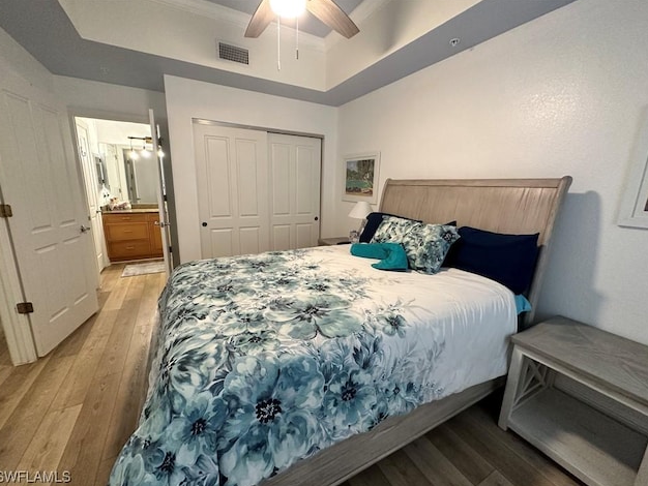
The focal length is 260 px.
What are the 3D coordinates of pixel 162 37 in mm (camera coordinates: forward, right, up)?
(2294, -1422, 1803)

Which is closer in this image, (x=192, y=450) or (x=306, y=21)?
(x=192, y=450)

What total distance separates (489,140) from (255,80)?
2375 millimetres

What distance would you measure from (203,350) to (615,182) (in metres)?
2.26

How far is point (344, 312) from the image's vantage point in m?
1.21

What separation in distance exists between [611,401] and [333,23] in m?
2.92

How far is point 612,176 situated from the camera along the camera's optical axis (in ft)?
4.91

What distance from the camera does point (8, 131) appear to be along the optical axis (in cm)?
185

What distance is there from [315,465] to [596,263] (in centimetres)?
191

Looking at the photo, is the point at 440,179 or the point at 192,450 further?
the point at 440,179

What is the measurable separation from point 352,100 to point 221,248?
259 centimetres

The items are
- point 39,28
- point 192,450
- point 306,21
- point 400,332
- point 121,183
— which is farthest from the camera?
point 121,183

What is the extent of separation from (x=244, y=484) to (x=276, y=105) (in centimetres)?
358

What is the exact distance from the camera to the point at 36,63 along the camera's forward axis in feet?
7.36

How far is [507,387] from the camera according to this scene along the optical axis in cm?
152

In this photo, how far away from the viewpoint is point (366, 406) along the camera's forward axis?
1.09 meters

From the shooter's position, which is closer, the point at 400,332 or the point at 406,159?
the point at 400,332

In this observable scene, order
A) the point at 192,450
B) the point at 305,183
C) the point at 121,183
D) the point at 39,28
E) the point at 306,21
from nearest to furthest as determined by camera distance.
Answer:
1. the point at 192,450
2. the point at 39,28
3. the point at 306,21
4. the point at 305,183
5. the point at 121,183

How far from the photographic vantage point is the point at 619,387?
1092mm

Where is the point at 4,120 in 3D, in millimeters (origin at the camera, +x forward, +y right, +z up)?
(1812, -2218, 852)

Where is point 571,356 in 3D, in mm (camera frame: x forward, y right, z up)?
(1289, 1213, -555)

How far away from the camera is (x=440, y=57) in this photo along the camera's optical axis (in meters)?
2.29

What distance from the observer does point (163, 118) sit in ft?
10.4
